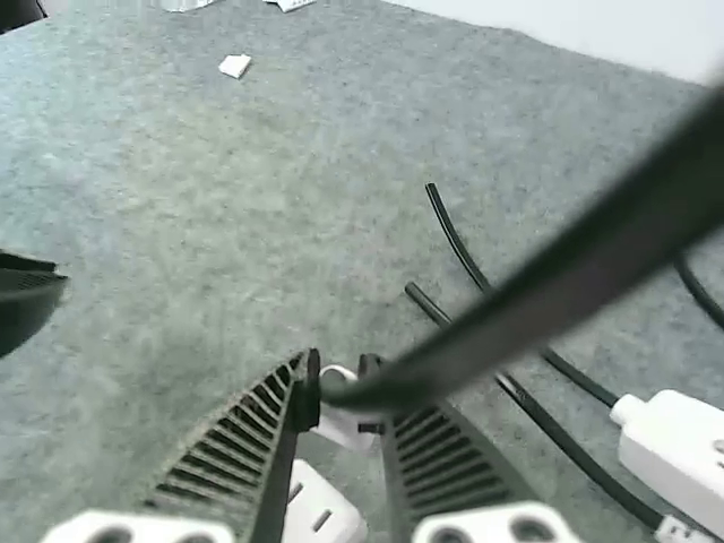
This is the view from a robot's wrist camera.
Which has the larger depth value, the point at (324, 507) or the point at (319, 83)? Tell me briefly. Answer: Probably the point at (319, 83).
Tell me the distance between the point at (119, 308) and the point at (213, 255). Measure in cm. Roughly is fine. Tell me briefly. Answer: They're about 5 cm apart.
quick check: the point at (566, 129) or the point at (119, 308) closer to cam? Tell me briefly. Answer: The point at (119, 308), by the look of it.
Give me the depth of the point at (8, 205). Measure in cm. Roughly is fine. Tell me briefly. Answer: Maybe 29 cm.
